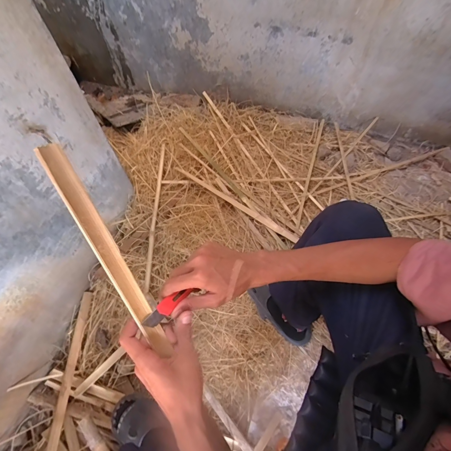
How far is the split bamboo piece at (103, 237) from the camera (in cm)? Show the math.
Endpoints: (45, 146), (169, 356)
Actual size ≈ 31.3 cm
Size in pixels = sqrt((169 - 45)^2 + (356 - 146)^2) = 244 px
Focal length ≈ 270 px
Depth = focal length * actual size / size in pixels = 270 * 31.3 / 244 = 34.6 cm
